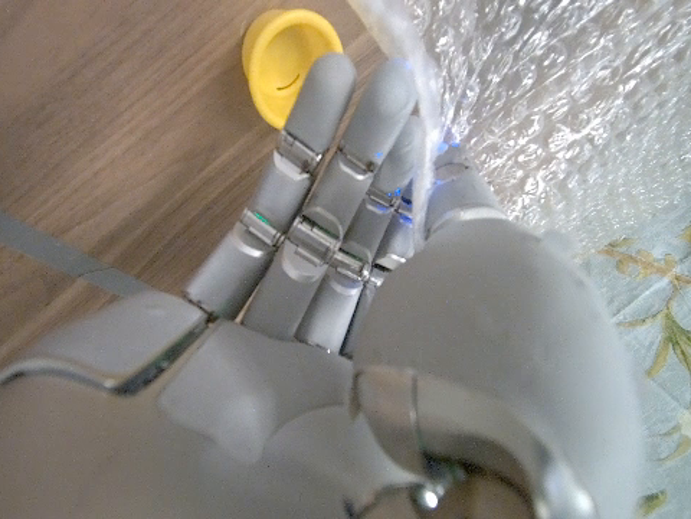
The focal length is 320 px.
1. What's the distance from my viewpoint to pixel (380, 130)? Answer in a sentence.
The camera is separated from pixel (380, 130) by 9.4cm.
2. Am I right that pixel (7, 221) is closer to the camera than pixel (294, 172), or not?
no
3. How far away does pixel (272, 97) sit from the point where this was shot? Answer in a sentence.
In this image, the depth of pixel (272, 97) is roughly 20.0cm.
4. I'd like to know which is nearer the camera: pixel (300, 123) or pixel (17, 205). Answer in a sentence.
Depth-wise, of pixel (300, 123) and pixel (17, 205), the nearer is pixel (300, 123).
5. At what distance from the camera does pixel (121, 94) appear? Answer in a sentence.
The camera is separated from pixel (121, 94) by 16.9cm.
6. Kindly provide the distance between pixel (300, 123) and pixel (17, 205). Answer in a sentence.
distance from pixel (300, 123) to pixel (17, 205) is roughly 19.1cm
